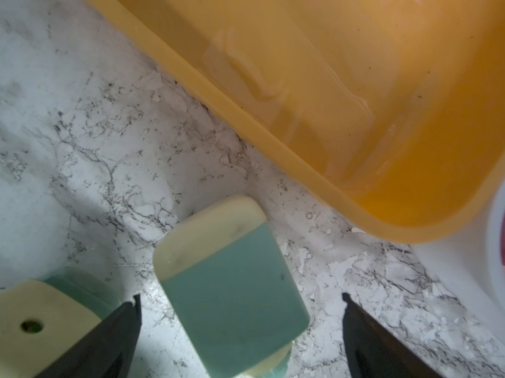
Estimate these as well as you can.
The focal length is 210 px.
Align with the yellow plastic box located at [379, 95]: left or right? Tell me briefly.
I'm going with right.

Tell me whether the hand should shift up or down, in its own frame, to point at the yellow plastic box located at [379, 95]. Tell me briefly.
You'd move up.

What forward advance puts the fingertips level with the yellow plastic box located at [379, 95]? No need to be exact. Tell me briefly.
Around 13 cm to go.

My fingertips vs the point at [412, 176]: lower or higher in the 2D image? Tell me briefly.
The fingertips are lower in the 2D image.

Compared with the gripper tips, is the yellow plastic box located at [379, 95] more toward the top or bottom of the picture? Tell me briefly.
The yellow plastic box located at [379, 95] is nearer the top of the picture than the gripper tips.

